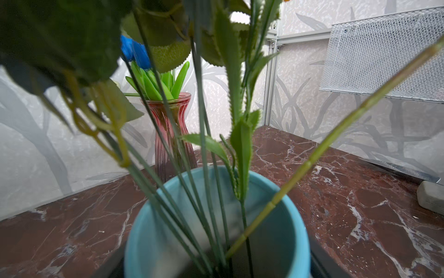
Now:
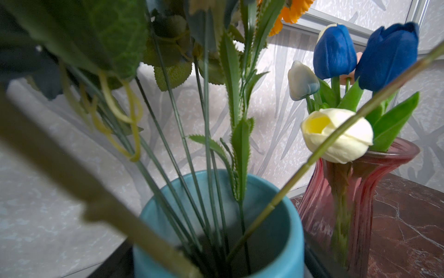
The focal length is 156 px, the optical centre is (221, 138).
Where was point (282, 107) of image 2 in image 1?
hidden
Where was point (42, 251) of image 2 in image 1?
out of view
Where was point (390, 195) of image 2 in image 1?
[262, 141]
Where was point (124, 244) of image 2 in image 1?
on the gripper
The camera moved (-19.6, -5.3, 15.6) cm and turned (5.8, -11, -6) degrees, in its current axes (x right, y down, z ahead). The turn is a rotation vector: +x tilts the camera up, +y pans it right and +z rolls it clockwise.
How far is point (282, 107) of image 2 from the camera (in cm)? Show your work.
In image 1: hidden, so can't triangulate
Depth by eye: about 38.2 cm
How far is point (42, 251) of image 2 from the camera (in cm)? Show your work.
In image 1: out of view, so can't triangulate
Depth by eye: about 23.2 cm
